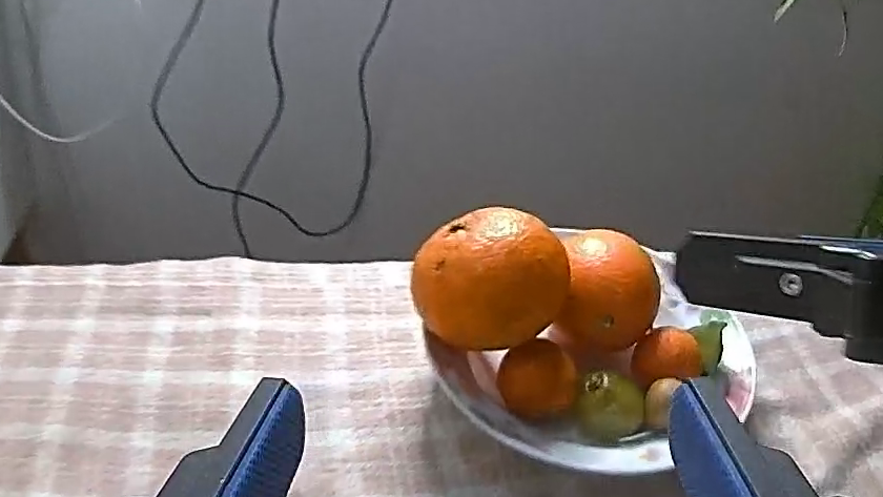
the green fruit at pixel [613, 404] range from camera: 28.9 cm
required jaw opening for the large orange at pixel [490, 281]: 7.1 cm
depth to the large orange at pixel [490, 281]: 27.6 cm
